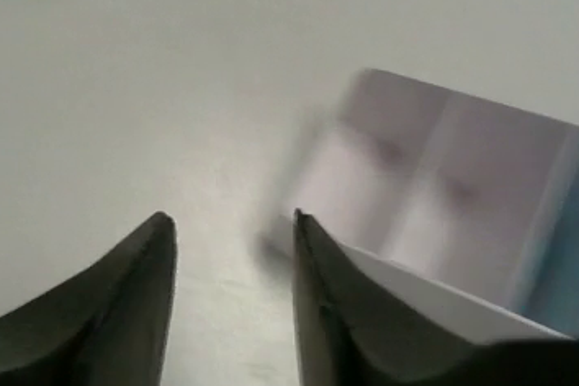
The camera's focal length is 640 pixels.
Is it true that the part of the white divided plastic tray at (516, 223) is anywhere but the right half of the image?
No.
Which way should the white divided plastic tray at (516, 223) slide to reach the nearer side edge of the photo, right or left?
Right.
